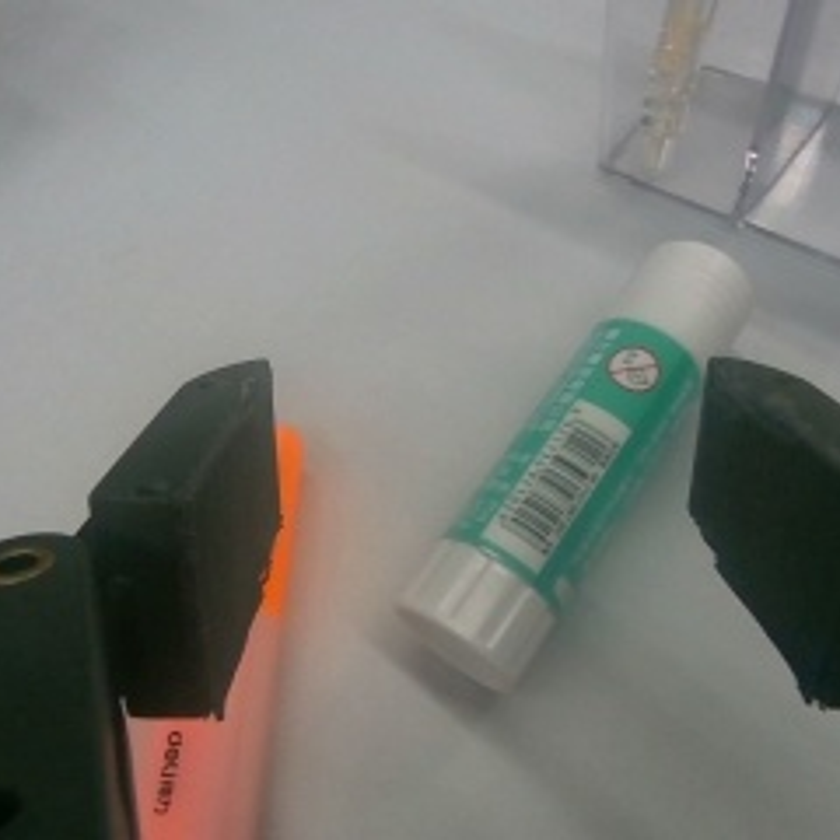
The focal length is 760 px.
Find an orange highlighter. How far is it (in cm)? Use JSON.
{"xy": [201, 757], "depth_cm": 12.4}
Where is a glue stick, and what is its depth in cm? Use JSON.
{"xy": [488, 593], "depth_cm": 12.3}
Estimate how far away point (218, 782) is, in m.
0.123
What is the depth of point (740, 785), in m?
0.125
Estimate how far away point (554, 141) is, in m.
0.220
